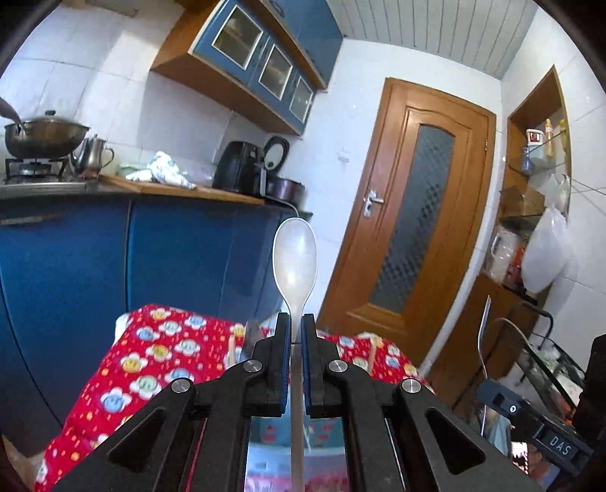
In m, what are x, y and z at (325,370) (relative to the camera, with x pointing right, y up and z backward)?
(0.010, -0.040, -0.077)

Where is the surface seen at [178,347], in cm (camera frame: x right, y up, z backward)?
(-19.1, -14.2, -32.0)

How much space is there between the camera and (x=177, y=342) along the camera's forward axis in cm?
33.3

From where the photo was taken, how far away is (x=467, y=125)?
1.083 meters

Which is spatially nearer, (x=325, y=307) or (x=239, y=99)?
(x=239, y=99)

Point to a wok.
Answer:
[41, 136]

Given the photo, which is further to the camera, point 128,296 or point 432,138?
point 432,138

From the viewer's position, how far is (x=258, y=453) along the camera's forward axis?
0.125 metres

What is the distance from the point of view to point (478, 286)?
1076mm

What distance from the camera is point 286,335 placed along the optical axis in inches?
3.89

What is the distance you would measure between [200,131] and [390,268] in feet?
4.670

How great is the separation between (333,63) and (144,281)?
1.860m

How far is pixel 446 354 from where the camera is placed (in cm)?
117.1

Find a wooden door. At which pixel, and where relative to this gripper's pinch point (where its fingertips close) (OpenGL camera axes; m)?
[412, 226], offset (0.730, 0.240, -1.223)

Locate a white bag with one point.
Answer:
(545,253)

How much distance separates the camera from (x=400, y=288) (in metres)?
1.433

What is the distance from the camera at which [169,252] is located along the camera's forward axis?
638 millimetres

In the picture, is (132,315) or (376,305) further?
(376,305)

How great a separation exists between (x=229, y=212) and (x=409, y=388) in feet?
2.833

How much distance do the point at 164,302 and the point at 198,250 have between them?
0.215 meters

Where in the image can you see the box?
(264,432)

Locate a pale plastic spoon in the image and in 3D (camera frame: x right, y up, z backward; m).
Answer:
(294, 257), at (-0.002, 0.001, -0.141)
